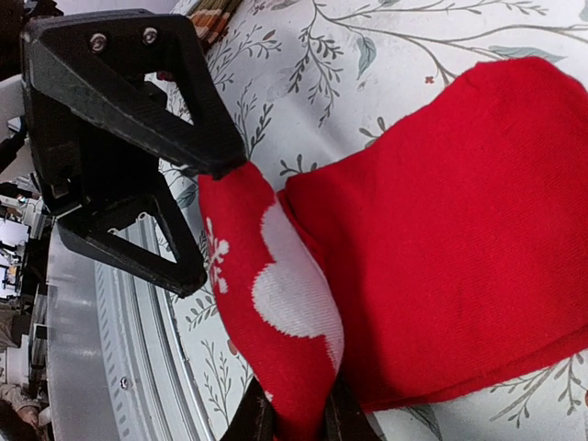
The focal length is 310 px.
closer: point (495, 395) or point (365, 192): point (495, 395)
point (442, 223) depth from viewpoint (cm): 8.1
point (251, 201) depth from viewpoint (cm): 8.9
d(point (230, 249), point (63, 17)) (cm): 10.6
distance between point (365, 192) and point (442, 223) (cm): 2.8
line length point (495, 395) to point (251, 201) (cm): 8.9
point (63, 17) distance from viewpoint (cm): 7.6
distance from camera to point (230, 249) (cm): 8.3
